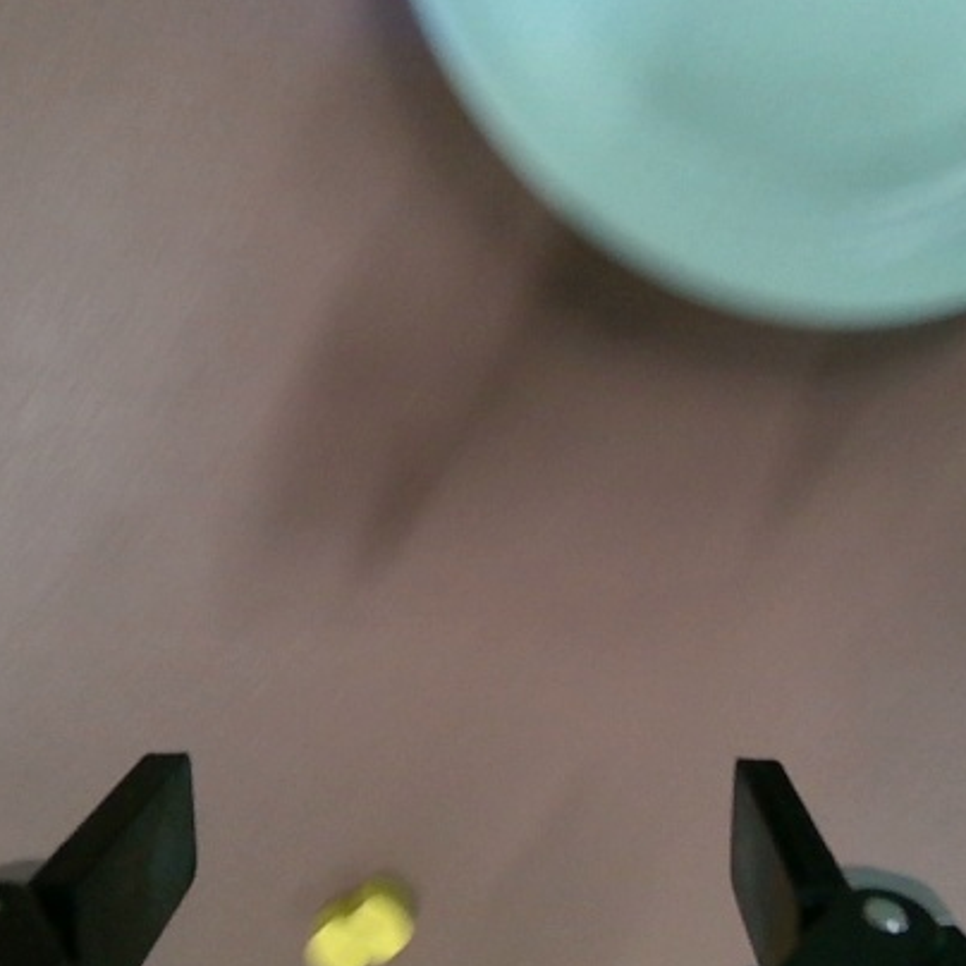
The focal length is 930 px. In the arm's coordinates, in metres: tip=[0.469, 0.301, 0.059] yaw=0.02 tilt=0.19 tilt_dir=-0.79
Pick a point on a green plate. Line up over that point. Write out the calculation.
Green plate: pixel (857, 99)
Spot straight below the gripper: (448, 614)
Gap right in the image ≈ 0.094 m
Gap up in the image ≈ 0.120 m
Image right, in the arm's axes = (cos(yaw), sin(yaw)) = (cos(0.02), sin(0.02)) = (1.000, 0.020)
Image up, in the arm's axes = (-sin(yaw), cos(yaw)) = (-0.020, 1.000)
Move = gap right · image right + gap up · image up = 0.094 · (1.000, 0.020) + 0.120 · (-0.020, 1.000) = (0.092, 0.122) m
New position = tip + move = (0.469, 0.301) + (0.092, 0.122) = (0.561, 0.423) m
Distance to move = √(0.092² + 0.122²) = 0.153 m
Already lined up (within 0.02 m)? 0.153 ≥ 0.02, so no
